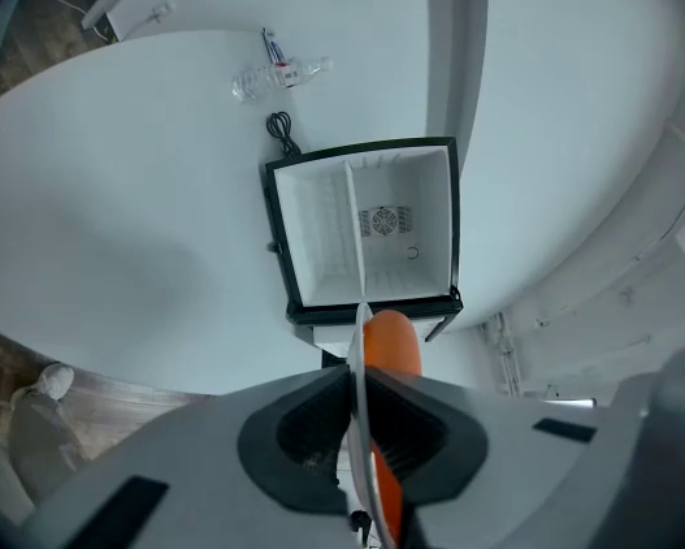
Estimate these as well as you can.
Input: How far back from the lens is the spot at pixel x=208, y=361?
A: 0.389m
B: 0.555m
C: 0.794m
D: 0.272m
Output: D
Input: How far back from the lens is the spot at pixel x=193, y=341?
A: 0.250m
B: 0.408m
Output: A
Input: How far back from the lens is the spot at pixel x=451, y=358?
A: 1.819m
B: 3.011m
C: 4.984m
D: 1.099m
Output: B
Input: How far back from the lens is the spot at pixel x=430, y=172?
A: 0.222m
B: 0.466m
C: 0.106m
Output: B
